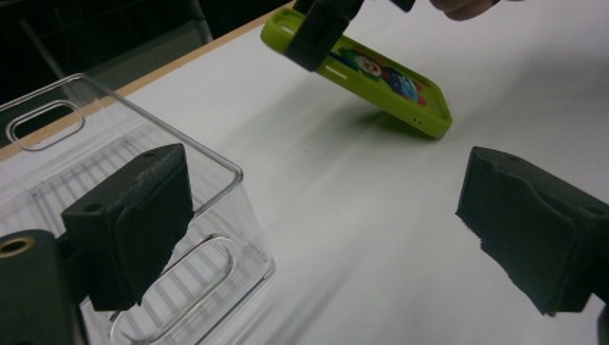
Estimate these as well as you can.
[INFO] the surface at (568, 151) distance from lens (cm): 21
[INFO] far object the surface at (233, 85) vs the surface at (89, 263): surface at (233, 85)
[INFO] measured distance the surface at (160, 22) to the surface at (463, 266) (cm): 209
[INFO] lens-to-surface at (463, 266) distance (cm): 17
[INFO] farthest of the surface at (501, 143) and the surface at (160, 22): surface at (160, 22)
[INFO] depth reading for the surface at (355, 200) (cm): 21
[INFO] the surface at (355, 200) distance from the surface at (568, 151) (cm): 15
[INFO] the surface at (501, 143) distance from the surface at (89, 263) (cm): 26
